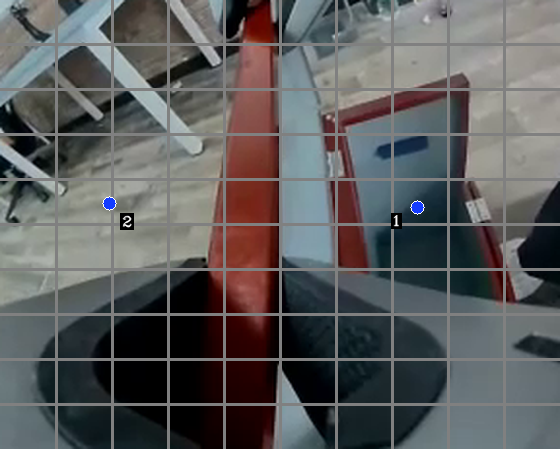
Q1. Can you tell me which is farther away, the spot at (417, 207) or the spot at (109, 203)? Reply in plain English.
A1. The spot at (109, 203) lies farther out.

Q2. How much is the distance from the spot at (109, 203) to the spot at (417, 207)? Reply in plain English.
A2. I get 136.9 centimetres.

